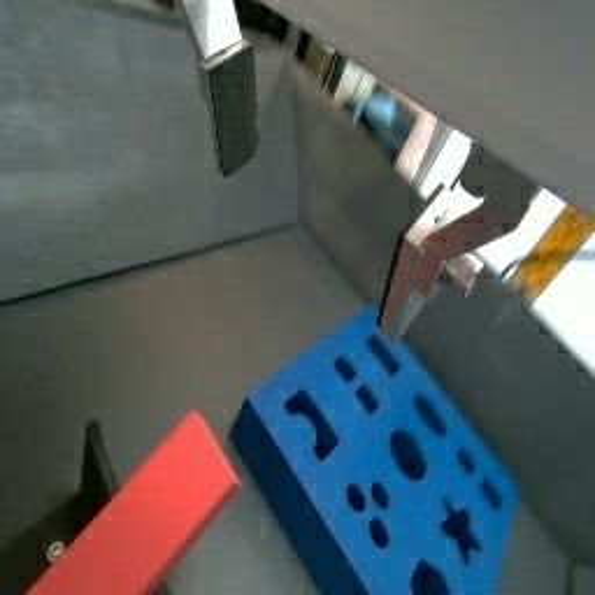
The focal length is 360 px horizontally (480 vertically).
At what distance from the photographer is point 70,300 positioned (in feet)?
1.14

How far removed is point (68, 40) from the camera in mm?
353

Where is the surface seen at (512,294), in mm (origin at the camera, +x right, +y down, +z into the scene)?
(288, -3, 468)

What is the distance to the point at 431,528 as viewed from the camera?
320 millimetres

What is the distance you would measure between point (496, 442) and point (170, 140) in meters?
0.51

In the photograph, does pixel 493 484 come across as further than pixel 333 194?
No

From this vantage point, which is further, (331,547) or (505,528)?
(505,528)

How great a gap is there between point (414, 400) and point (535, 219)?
0.27 m

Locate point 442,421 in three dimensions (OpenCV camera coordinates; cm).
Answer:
(17.4, 10.7, 41.3)

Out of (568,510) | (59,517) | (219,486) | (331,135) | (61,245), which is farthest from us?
(331,135)

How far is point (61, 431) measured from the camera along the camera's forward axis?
28.1 centimetres

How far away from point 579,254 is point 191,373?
48.5 centimetres

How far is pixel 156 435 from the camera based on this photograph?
1.024ft

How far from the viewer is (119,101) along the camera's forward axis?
38.9cm

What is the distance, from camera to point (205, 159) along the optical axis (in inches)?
18.58

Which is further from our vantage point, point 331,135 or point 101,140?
point 331,135

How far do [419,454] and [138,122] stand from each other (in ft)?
1.33

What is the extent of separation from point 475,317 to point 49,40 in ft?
1.77

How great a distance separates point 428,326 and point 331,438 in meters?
0.25

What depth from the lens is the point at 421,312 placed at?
52.0cm

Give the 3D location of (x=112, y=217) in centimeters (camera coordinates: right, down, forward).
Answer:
(-18.8, -6.3, 38.1)

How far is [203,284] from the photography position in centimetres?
43.9

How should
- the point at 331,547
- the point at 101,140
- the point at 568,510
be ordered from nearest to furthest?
the point at 331,547 → the point at 101,140 → the point at 568,510
